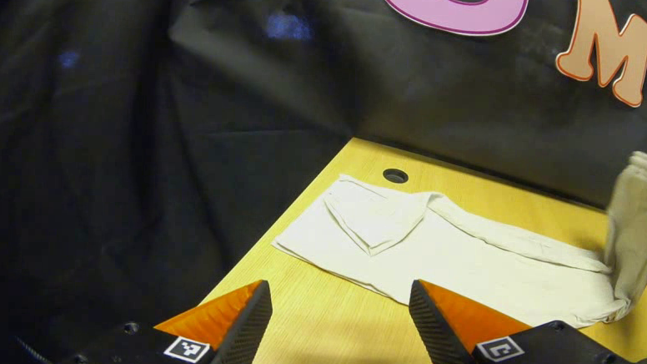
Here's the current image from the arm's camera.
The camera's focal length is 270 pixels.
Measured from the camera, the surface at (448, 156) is 13 cm away.
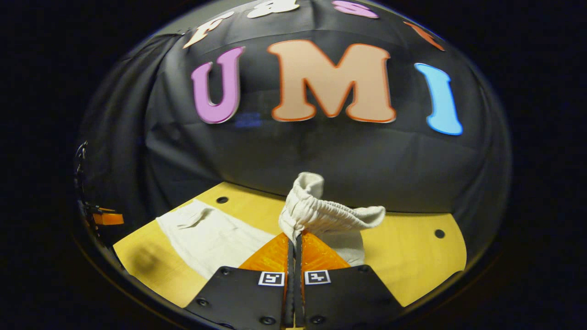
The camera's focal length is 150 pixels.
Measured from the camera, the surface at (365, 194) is 53 cm away.
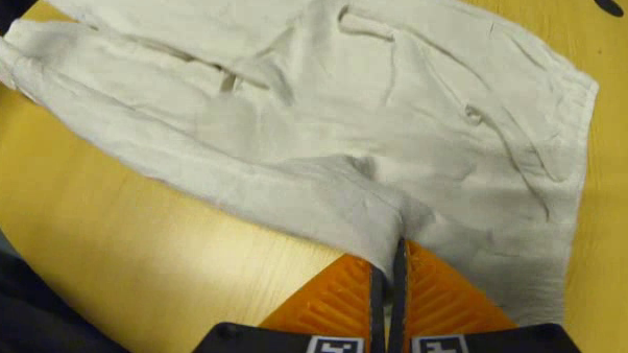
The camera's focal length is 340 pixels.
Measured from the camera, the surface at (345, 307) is 10 cm away.
